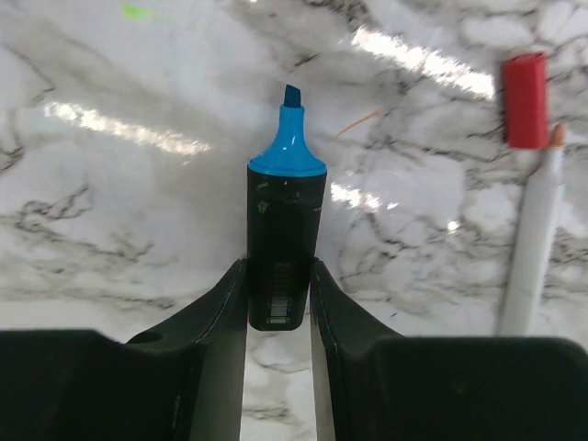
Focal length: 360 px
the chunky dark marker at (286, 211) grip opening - 1.0 inches
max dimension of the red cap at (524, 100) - 1.2 inches
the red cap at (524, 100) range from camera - 4.7 inches
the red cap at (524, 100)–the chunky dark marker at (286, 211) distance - 3.5 inches
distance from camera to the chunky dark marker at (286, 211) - 4.8 inches
